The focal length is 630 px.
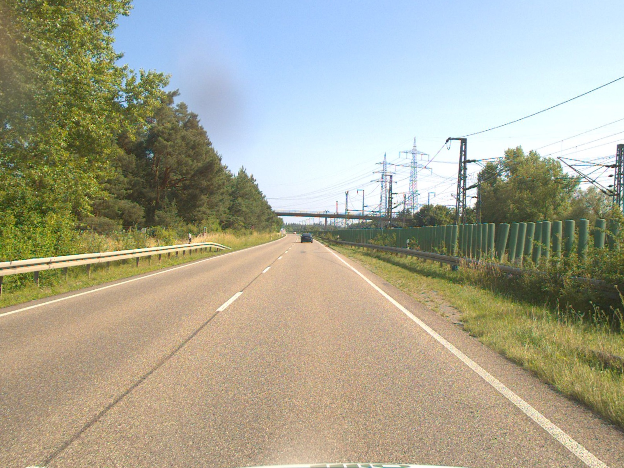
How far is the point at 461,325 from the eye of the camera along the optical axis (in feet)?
36.8

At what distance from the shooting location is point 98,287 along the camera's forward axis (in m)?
17.1

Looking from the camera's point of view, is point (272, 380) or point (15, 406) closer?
point (15, 406)

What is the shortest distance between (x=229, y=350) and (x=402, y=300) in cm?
714

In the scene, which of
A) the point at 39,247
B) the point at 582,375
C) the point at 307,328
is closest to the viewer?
the point at 582,375

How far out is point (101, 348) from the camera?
8.25 metres

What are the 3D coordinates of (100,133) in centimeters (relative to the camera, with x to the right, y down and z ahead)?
(-999, -453, 3002)

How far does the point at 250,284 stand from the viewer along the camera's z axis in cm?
1850

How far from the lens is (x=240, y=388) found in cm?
626

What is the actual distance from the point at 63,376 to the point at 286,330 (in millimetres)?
3859

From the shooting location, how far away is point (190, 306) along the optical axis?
1296 centimetres

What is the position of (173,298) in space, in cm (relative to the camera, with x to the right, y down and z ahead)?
(-316, 141, 1451)

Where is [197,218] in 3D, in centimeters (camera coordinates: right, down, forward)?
(-1367, -177, 7560)

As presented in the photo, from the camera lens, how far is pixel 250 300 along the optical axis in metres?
14.2

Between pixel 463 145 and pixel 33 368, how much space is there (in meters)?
47.9

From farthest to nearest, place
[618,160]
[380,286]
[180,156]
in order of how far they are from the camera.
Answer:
1. [180,156]
2. [618,160]
3. [380,286]

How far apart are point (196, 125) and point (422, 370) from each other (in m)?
72.3

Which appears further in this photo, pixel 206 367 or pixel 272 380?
pixel 206 367

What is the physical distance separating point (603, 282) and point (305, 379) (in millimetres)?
7711

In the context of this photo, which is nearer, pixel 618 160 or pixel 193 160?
pixel 618 160

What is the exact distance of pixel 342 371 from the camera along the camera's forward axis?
6977mm

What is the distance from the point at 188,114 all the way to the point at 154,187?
30.8 ft

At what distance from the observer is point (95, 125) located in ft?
98.3
